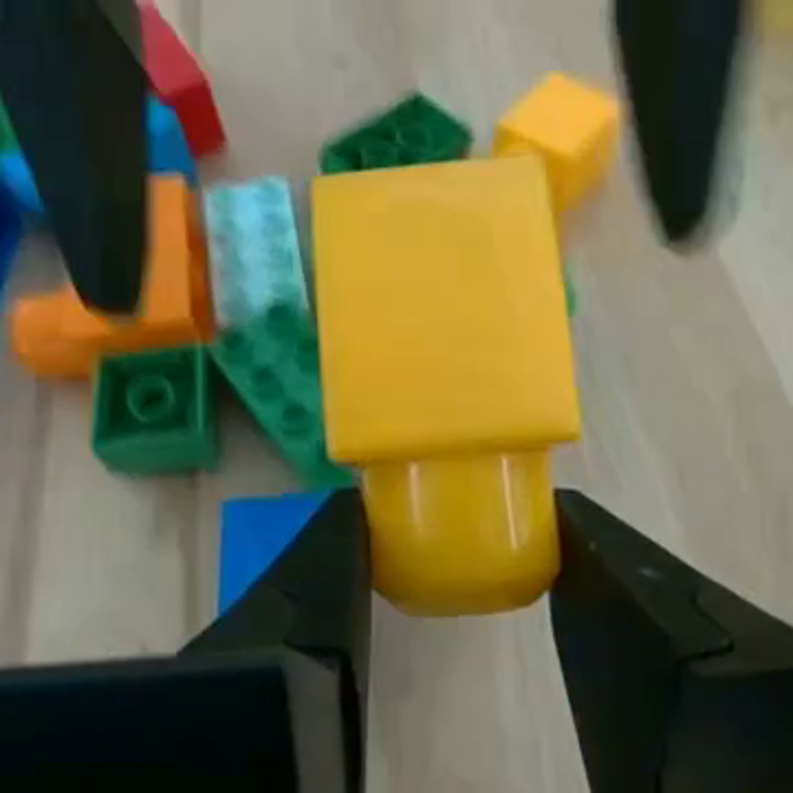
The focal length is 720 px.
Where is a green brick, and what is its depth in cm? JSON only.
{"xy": [155, 410], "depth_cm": 21.4}
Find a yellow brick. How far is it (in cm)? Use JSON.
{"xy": [560, 124], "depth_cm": 24.6}
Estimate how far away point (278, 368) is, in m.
0.21
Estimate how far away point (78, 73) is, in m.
0.10
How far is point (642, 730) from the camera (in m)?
0.07
